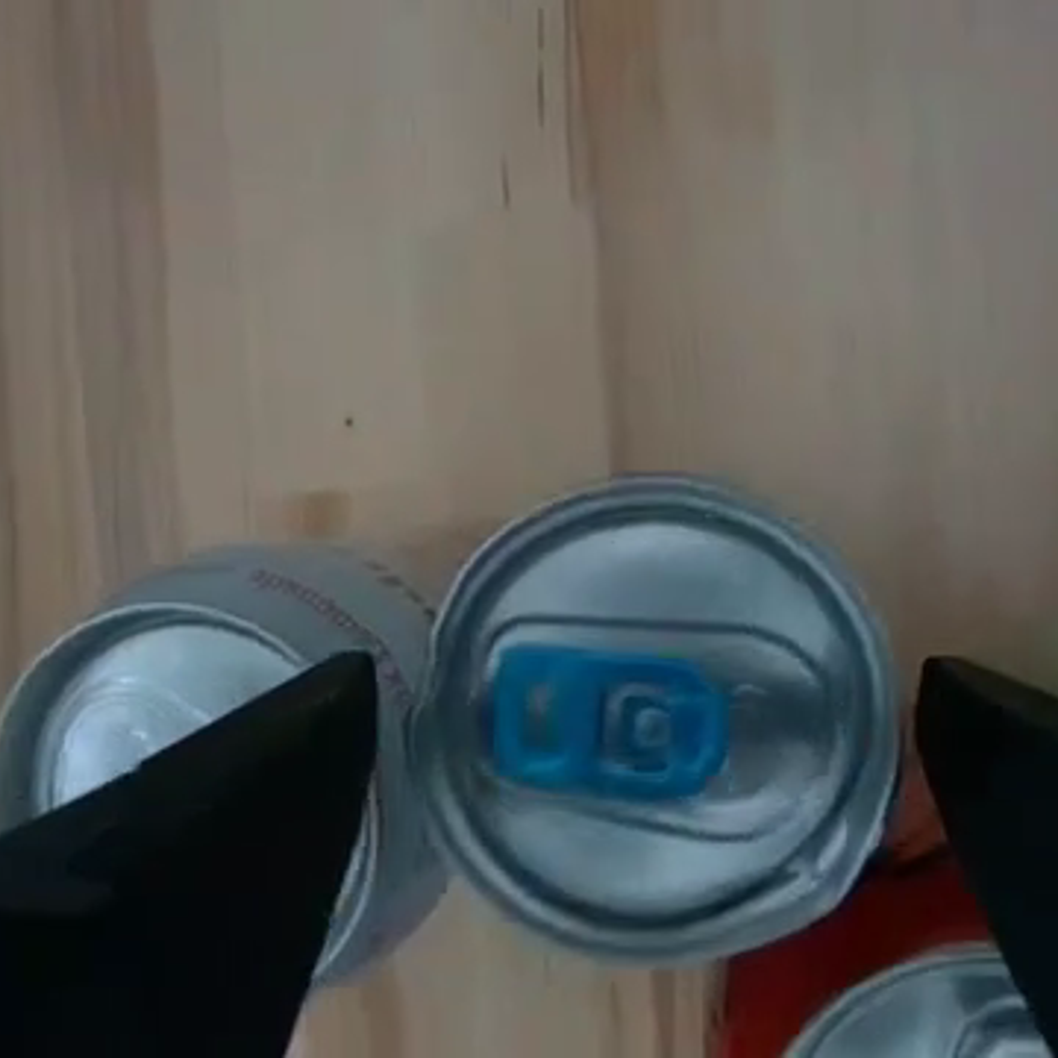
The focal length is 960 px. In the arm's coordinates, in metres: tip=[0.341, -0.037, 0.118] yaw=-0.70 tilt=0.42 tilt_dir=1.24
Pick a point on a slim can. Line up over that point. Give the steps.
Slim can: at (650, 721)
Where the gripper would land: (658, 704)
Gap right in the image ≈ -0.001 m
Gap up in the image ≈ -0.001 m
Image right, in the arm's axes = (cos(yaw), sin(yaw)) = (cos(-0.70), sin(-0.70)) = (0.765, -0.644)
Image up, in the arm's axes = (-sin(yaw), cos(yaw)) = (0.644, 0.765)
Move = gap right × image right + gap up × image up = -0.001 × (0.765, -0.644) + (-0.001) × (0.644, 0.765) = (-0.001, 0.000) m
New position = tip + move = (0.341, -0.037) + (-0.001, 0.000) = (0.340, -0.037) m
Length of the move = √((-0.001)² + 0.000²) = 0.001 m
Lined up before the move (within 0.02 m)? 0.001 < 0.02, so yes
